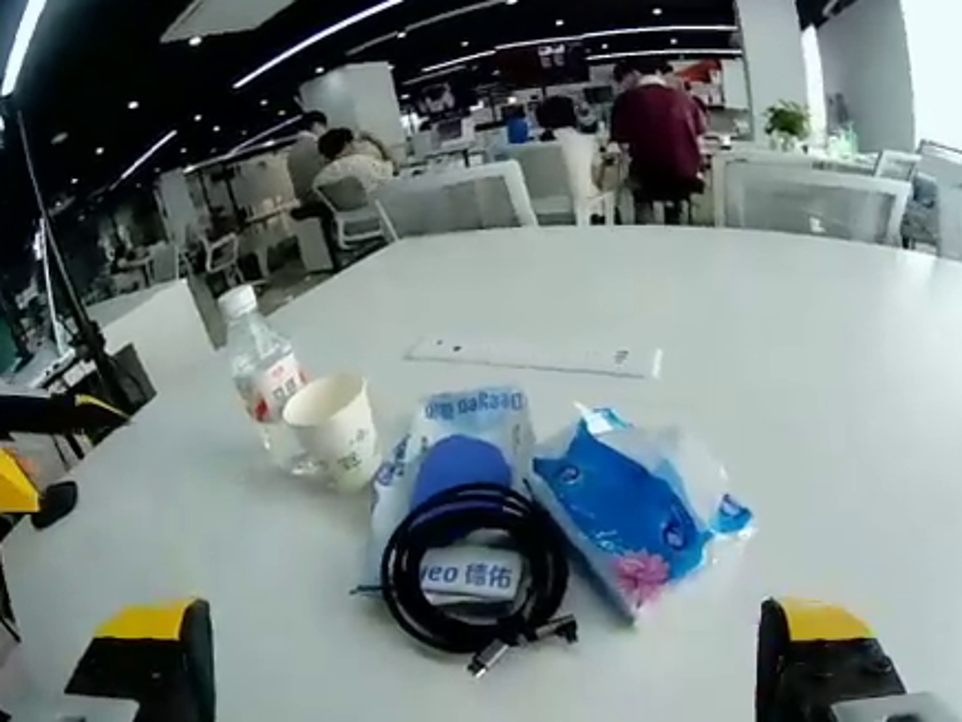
Would nudging the paper cup leftward in the camera's view give it more room from the white power strip?
Yes
In the horizontal range covered by the paper cup and the white power strip, is the white power strip at the right or left end?
Right
